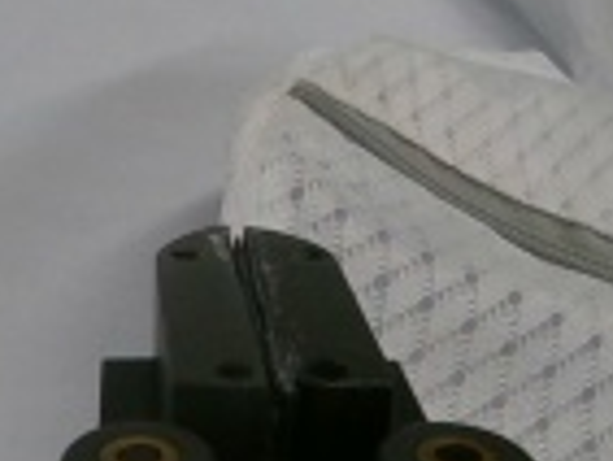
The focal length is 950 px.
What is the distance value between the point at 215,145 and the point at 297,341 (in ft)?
0.364

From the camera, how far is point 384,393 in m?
0.086

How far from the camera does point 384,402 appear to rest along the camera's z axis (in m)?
0.086

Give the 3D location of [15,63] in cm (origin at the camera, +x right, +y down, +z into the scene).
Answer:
(-5.7, -3.3, 18.0)

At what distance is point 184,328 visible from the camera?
92mm

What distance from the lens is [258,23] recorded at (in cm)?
22.0

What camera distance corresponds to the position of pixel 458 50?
254 millimetres

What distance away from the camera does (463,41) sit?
0.259m

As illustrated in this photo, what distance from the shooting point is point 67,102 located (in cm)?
18.2

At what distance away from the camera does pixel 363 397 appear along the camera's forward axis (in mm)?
85

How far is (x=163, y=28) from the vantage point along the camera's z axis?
20.4 cm

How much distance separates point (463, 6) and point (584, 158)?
0.234 ft

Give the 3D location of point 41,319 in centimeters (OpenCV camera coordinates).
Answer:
(-4.6, 1.5, 15.9)

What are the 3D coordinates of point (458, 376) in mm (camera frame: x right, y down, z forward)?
(27, 27, 178)
